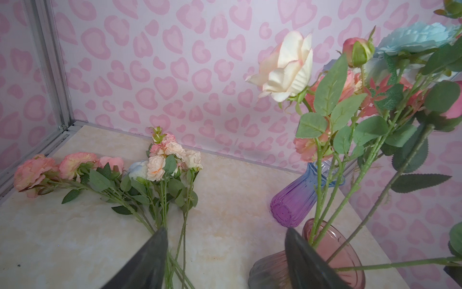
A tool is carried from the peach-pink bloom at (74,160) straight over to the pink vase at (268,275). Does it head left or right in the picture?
Right.
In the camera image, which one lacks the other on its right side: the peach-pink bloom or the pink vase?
The pink vase.
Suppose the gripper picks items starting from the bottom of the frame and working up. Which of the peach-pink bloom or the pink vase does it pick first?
The pink vase.
